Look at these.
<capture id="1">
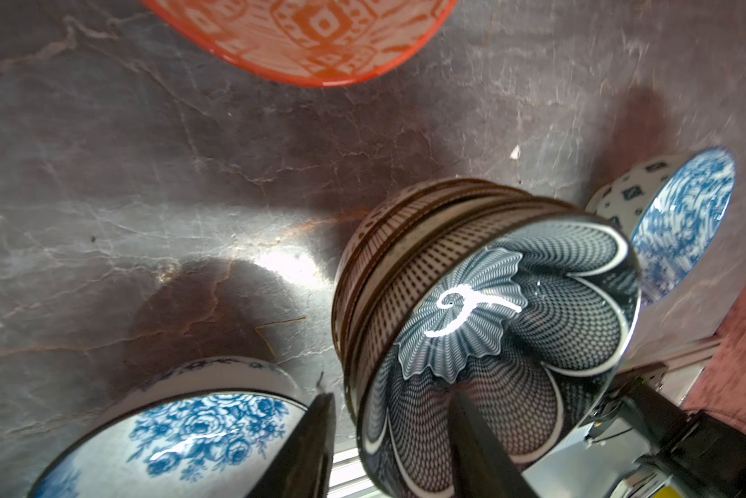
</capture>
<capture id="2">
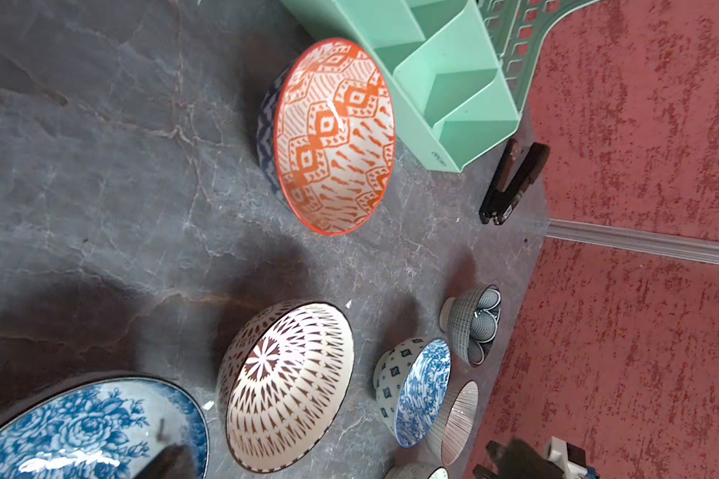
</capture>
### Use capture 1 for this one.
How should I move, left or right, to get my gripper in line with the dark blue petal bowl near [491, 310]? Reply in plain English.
Right, no doubt.

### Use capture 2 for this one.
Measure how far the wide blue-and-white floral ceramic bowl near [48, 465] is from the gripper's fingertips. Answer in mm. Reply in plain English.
The gap is 191 mm.

